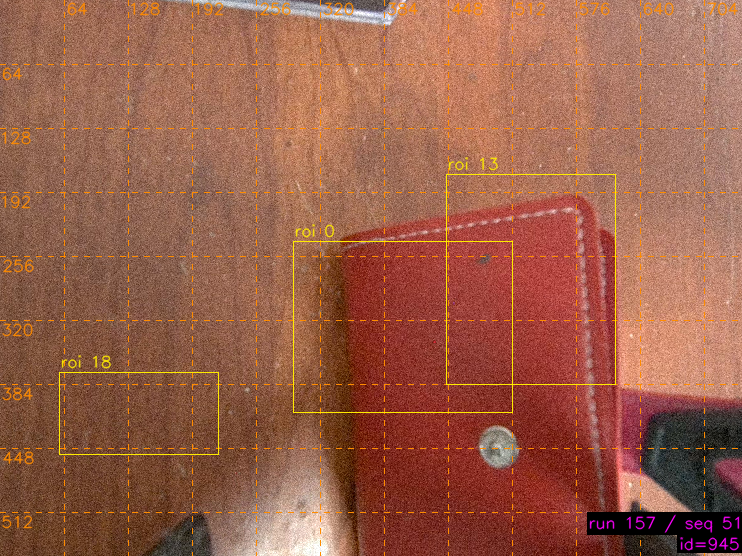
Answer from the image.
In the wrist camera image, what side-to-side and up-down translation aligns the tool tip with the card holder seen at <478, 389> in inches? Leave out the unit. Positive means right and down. [+0.6, -1.0]
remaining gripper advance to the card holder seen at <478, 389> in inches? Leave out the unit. 0.5
